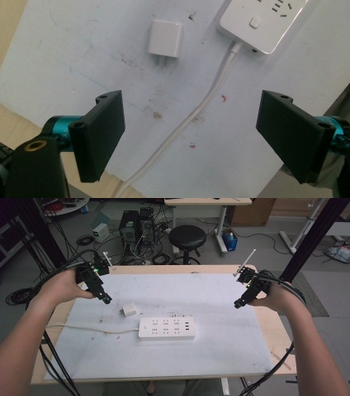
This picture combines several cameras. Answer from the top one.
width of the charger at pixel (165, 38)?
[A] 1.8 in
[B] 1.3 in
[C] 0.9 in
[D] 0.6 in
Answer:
[A]
